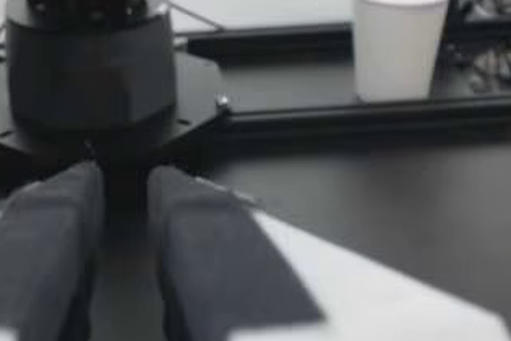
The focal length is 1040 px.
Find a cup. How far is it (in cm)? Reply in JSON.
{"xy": [399, 5], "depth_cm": 72.2}
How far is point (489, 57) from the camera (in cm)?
87.1
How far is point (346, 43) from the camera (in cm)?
86.4
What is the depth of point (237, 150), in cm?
71.2
